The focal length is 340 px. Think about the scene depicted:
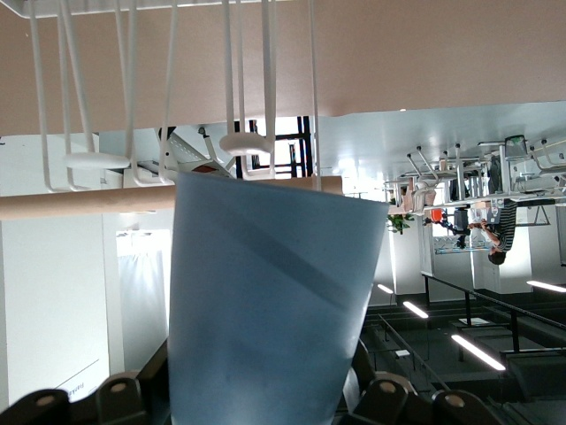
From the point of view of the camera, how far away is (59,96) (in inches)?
16.92

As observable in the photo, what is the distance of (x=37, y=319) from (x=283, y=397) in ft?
6.904

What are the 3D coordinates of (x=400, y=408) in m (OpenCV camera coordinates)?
(0.034, 0.056, 0.100)

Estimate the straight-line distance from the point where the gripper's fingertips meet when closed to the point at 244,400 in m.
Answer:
0.049

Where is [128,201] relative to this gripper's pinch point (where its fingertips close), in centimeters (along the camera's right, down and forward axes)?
(-7.7, -7.0, 2.5)

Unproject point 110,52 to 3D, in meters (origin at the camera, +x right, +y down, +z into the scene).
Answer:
(-0.173, -0.162, 0.337)

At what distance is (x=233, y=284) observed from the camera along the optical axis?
10.7 cm

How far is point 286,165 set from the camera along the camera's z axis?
1.748 meters

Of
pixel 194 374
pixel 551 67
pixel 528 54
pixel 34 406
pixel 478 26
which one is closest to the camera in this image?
pixel 34 406

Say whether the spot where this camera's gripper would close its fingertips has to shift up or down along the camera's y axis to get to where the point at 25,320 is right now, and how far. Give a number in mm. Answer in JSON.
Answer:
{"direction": "down", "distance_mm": 446}

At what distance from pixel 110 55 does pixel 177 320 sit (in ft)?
1.075

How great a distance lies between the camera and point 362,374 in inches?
4.71

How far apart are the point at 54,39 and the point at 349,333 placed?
360 millimetres

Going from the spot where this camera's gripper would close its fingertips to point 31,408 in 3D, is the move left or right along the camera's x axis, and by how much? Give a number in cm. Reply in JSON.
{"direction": "left", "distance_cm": 6.2}

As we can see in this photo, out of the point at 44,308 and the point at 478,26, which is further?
the point at 44,308

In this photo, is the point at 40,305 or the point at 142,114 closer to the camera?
the point at 142,114

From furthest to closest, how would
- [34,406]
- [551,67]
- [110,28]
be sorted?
[551,67], [110,28], [34,406]

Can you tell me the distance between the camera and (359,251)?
0.372 feet

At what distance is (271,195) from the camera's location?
10.2 cm

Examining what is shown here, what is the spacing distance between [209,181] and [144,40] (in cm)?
28.8

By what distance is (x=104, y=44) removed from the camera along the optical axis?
321 mm

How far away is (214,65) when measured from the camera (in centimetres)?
38.0

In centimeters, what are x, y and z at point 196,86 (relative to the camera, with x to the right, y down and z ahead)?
(-11.3, -16.5, 43.3)

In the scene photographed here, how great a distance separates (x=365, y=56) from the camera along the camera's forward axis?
0.386 meters

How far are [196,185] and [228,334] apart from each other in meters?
0.049

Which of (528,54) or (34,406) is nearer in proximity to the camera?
(34,406)

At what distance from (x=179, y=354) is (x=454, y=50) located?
0.422 m
